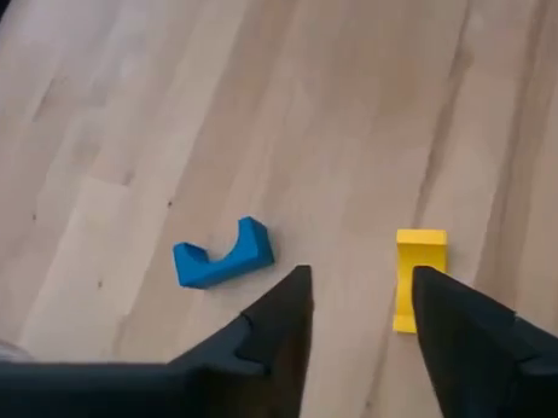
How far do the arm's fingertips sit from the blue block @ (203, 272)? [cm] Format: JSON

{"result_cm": 17.7}

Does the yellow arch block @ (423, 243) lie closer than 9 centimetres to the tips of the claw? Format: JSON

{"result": false}

